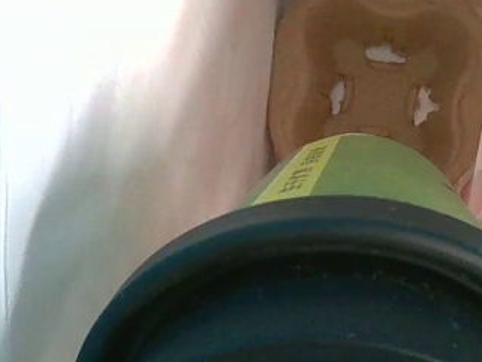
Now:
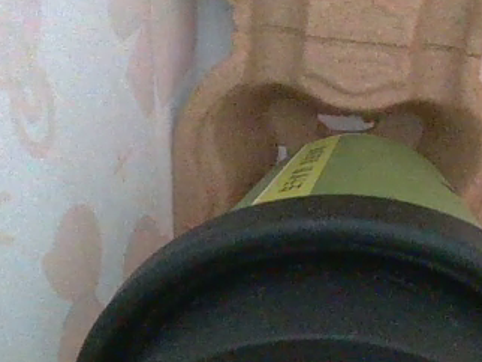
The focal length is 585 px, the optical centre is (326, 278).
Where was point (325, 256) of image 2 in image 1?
moved
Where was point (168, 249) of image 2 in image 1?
on the gripper
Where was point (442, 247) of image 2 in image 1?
moved
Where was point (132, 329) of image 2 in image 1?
on the gripper
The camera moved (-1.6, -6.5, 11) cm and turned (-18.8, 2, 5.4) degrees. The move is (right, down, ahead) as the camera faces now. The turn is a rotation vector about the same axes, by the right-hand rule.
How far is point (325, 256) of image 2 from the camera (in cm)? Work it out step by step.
Same point in image 1: it moved, so can't triangulate
Estimated depth ~ 7.6 cm
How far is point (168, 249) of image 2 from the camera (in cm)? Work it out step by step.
Same point in image 1: it moves with the camera, so can't triangulate
Estimated depth ~ 7.9 cm
